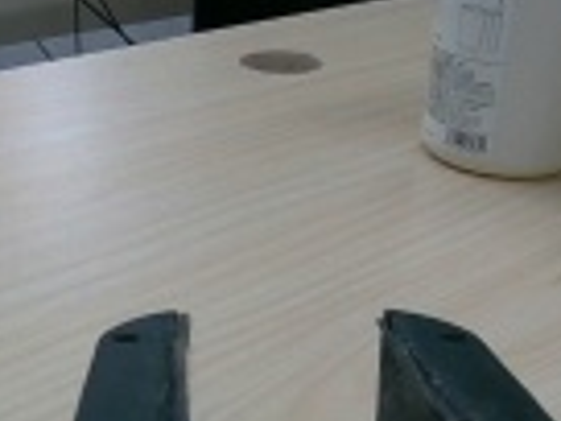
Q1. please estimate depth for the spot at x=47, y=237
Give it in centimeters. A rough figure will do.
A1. It's 32 centimeters away.

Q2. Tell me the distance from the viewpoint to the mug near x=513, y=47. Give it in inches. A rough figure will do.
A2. Maybe 15 inches.

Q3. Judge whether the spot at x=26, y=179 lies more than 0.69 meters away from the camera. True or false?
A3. False

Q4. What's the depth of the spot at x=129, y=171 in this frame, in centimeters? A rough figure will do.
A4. Somewhere near 38 centimeters.

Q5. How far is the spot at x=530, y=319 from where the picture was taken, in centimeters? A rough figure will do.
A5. Estimated at 29 centimeters.

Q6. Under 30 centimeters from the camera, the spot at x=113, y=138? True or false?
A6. False

